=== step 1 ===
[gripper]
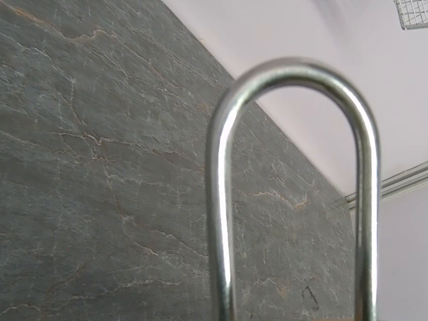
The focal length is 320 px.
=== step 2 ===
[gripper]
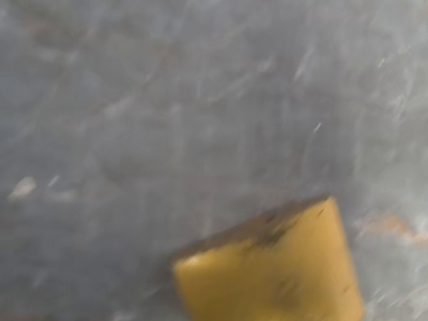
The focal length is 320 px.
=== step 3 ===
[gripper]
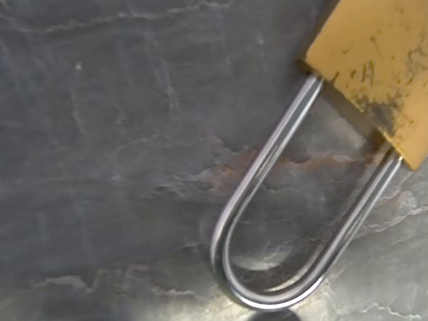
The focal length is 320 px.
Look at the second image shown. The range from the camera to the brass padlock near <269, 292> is 9.7 cm.
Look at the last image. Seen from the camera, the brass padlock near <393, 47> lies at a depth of 9.0 cm.
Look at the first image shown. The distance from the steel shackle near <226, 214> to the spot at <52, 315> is 19.9 cm.
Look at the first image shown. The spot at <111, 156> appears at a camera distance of 31.5 cm.
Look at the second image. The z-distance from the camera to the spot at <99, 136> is 10.4 cm.
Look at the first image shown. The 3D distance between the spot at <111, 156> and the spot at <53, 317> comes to 13.2 cm.
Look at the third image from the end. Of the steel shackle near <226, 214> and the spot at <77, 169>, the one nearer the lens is the steel shackle near <226, 214>.
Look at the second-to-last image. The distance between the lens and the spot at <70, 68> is 10.3 cm.
